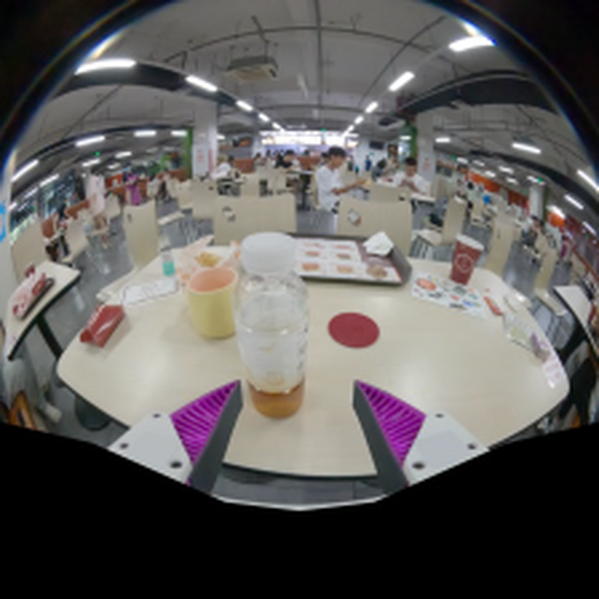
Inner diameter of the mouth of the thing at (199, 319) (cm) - 8.0 cm
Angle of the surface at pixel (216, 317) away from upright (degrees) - 6 degrees
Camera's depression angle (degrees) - 34 degrees
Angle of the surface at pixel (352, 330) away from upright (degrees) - 89 degrees
